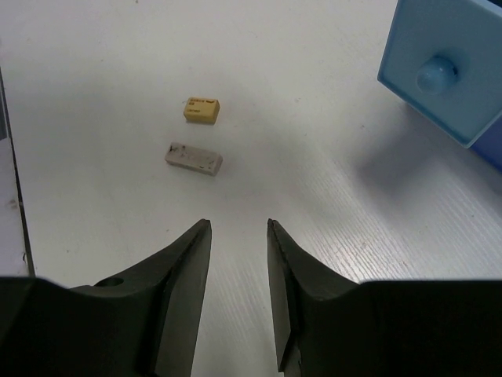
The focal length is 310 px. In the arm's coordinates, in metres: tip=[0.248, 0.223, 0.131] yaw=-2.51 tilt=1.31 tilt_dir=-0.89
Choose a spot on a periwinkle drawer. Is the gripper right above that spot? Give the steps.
Periwinkle drawer: pixel (441, 62)
Going straight down, the gripper lands at: (265, 270)
Offset right in the image ≈ 0.107 m
Offset up in the image ≈ 0.080 m
Image right, in the arm's axes = (cos(yaw), sin(yaw)) = (cos(-2.51), sin(-2.51)) = (-0.807, -0.590)
Image up, in the arm's axes = (-sin(yaw), cos(yaw)) = (0.590, -0.807)
Move = offset right × image right + offset up × image up = 0.107 × (-0.807, -0.590) + 0.080 × (0.590, -0.807) = (-0.039, -0.128) m
Goal = tip + move = (0.248, 0.223) + (-0.039, -0.128) = (0.209, 0.095) m
Distance to move = √((-0.039)² + (-0.128)²) = 0.134 m
Lined up (within 0.02 m)? 0.134 ≥ 0.02, so no
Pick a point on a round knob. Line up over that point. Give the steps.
Round knob: pixel (436, 76)
Going straight down, the gripper lands at: (265, 270)
Offset right in the image ≈ 0.105 m
Offset up in the image ≈ 0.073 m
Image right, in the arm's axes = (cos(yaw), sin(yaw)) = (cos(-2.51), sin(-2.51)) = (-0.807, -0.590)
Image up, in the arm's axes = (-sin(yaw), cos(yaw)) = (0.590, -0.807)
Move = offset right × image right + offset up × image up = 0.105 × (-0.807, -0.590) + 0.073 × (0.590, -0.807) = (-0.042, -0.121) m
Goal = tip + move = (0.248, 0.223) + (-0.042, -0.121) = (0.206, 0.102) m
Distance to move = √((-0.042)² + (-0.121)²) = 0.128 m
Already lined up (within 0.02 m)? 0.128 ≥ 0.02, so no
